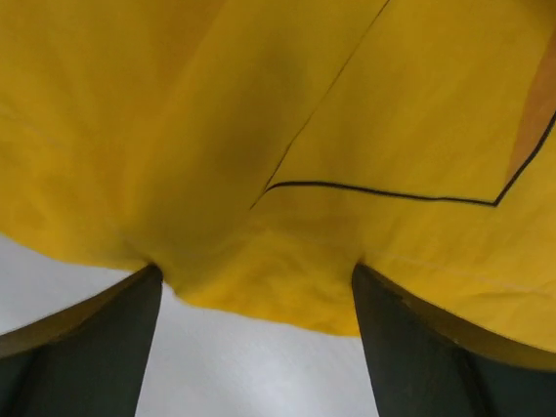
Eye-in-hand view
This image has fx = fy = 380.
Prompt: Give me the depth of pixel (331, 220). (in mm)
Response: 135

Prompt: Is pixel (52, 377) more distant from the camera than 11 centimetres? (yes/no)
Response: no

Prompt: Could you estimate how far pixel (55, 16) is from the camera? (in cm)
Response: 10.2

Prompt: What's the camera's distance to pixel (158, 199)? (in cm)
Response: 12.9

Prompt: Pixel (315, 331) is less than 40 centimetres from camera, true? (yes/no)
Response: yes

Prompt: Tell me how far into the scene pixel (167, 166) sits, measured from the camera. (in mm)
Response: 124

